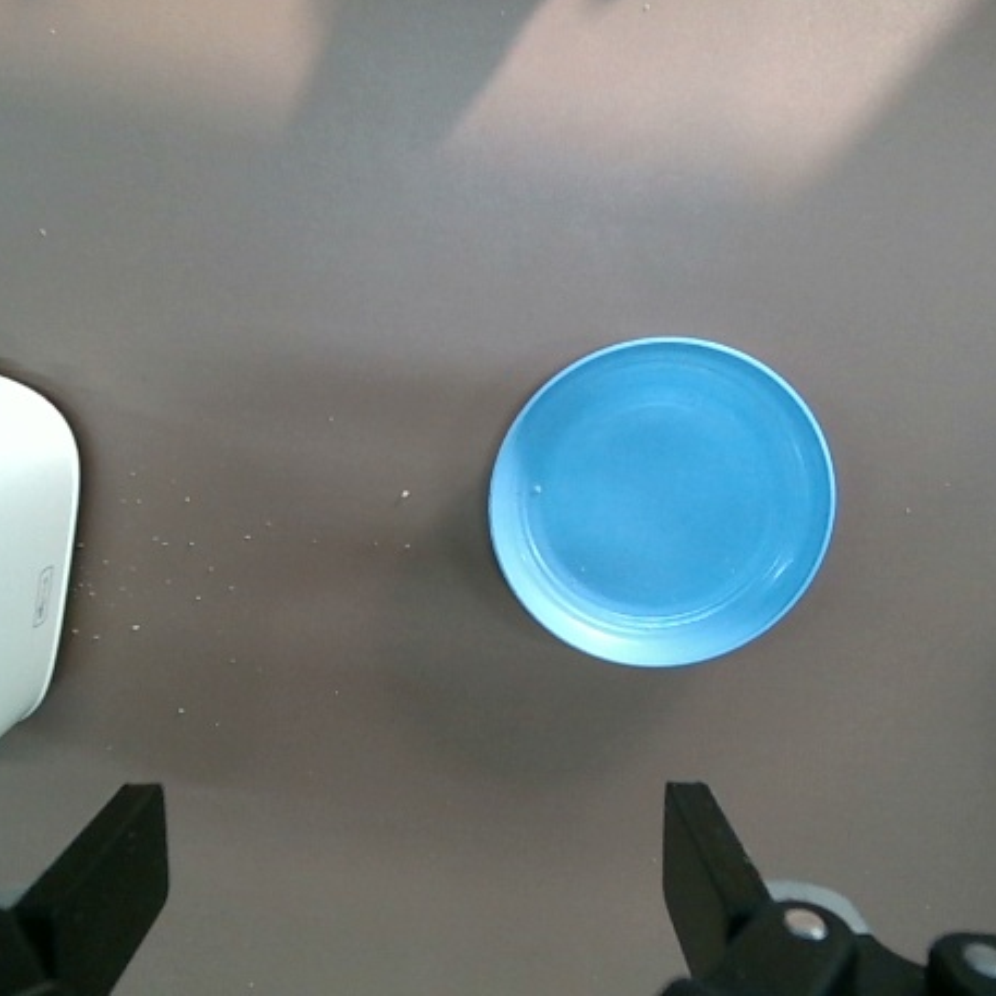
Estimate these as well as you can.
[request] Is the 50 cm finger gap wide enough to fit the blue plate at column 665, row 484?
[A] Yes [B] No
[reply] [A]
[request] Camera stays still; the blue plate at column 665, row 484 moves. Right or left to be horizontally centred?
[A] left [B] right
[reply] [A]
